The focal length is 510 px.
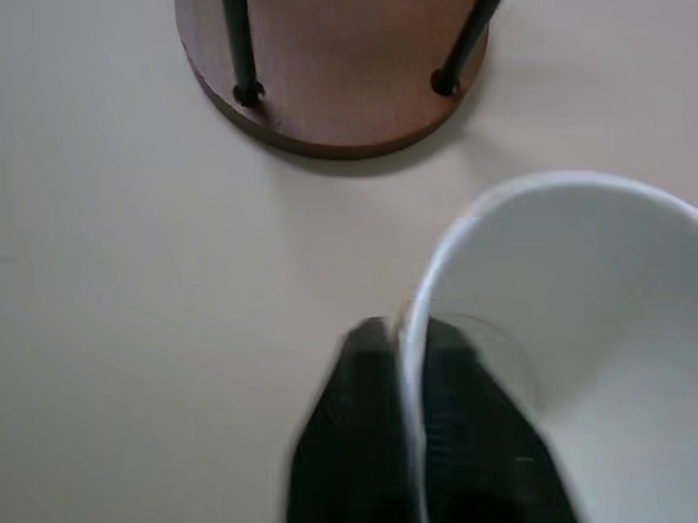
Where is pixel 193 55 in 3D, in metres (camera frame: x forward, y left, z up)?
(0.168, 0.051, 0.067)

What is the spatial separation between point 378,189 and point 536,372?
77 mm

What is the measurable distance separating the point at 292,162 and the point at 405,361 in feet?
0.374

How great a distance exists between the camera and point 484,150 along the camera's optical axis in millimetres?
182

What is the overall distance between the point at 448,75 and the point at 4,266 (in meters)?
0.151

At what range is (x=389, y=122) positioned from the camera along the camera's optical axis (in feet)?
0.561

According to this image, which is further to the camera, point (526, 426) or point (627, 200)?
point (627, 200)

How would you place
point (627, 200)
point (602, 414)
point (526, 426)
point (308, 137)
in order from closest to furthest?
point (526, 426)
point (627, 200)
point (602, 414)
point (308, 137)

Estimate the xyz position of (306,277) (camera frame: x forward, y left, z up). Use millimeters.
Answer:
(163, 14, -5)

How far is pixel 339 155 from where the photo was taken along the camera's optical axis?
17.2cm

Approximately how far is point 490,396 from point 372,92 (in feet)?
0.428

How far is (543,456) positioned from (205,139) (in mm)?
145

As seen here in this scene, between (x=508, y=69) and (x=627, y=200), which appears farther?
(x=508, y=69)

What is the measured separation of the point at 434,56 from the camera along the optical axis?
0.588ft

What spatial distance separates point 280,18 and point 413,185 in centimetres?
7.2

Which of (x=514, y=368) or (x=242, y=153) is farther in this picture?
(x=242, y=153)

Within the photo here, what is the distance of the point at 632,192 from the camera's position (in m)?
0.088

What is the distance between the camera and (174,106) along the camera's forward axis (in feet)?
0.562

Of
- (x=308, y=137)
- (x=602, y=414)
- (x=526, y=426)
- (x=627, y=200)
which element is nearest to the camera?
(x=526, y=426)

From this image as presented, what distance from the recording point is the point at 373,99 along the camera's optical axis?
0.172 m

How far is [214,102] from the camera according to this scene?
17.1 centimetres

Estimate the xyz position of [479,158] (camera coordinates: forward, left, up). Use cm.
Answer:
(18.2, -4.6, 3.6)

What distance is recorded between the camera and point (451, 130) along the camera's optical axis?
18.3 centimetres
